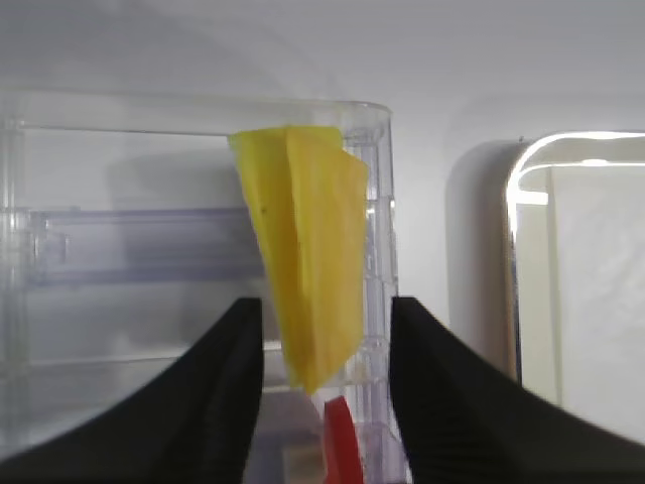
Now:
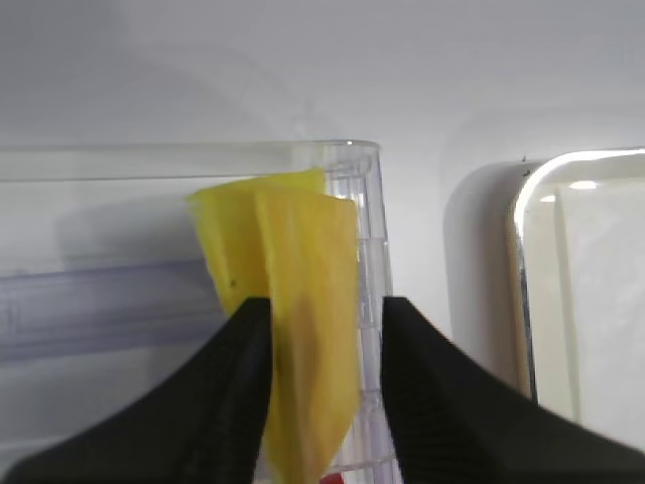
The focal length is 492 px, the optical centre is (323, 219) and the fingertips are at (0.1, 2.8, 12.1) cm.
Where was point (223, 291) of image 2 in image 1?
[255, 216]
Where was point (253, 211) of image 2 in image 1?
[284, 152]
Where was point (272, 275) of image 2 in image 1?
[297, 207]
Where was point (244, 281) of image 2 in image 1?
[273, 210]
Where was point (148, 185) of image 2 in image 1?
[188, 140]
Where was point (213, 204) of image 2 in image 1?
[250, 144]
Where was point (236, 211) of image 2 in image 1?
[269, 152]
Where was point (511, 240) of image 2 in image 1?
[505, 210]
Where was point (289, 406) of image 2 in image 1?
[306, 318]
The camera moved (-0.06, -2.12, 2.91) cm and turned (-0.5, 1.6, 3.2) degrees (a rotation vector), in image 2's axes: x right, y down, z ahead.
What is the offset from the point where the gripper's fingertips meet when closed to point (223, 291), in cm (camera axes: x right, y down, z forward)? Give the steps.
Same point in image 1: (255, 216)
Lens distortion: small
Corrected for the turn = (255, 216) rotated by (0.5, -1.6, -3.2) degrees = (241, 216)
Disparity in y = 216 - 291 = -75 px
Pixels from centre = 216 - 219 = -3 px
Depth = (focal length * move down - pixels from centre * move ahead) / disparity = (492 * (-2.12) - (-3) * 2.91) / (-75) = (-1043.04 - (-8.73)) / (-75) = -1034.31 / (-75) = 13.8 cm
Right of the camera = (x - centre x) * depth / focal length = (223 - 323) * 13.8 / 492 = -2.8 cm
Down from the camera = (y - centre y) * depth / focal length = (291 - 219) * 13.8 / 492 = 2.0 cm
From the fingertips = (right, down, depth) - fingertips = (-2.8, 2.0, 13.8) - (0.1, 2.8, 12.1) = (-2.9, -0.8, 1.7) cm
If I closed now, would that point be between the fingertips? no
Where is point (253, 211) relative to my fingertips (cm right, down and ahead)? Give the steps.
Same point in image 1: (284, 152)
Lens distortion: small
Corrected for the turn = (284, 152) rotated by (0.5, -1.6, -3.2) degrees = (266, 150)
Disparity in y = 150 - 211 = -61 px
Pixels from centre = 150 - 219 = -69 px
Depth = (focal length * move down - pixels from centre * move ahead) / disparity = (492 * (-2.12) - (-69) * 2.91) / (-61) = (-1043.04 - (-200.79)) / (-61) = -842.25 / (-61) = 13.8 cm
Right of the camera = (x - centre x) * depth / focal length = (253 - 323) * 13.8 / 492 = -2.0 cm
Down from the camera = (y - centre y) * depth / focal length = (211 - 219) * 13.8 / 492 = -0.2 cm
From the fingertips = (right, down, depth) - fingertips = (-2.0, -0.2, 13.8) - (0.1, 2.8, 12.1) = (-2.1, -3.0, 1.7) cm
If I closed now, would that point be between the fingertips? no
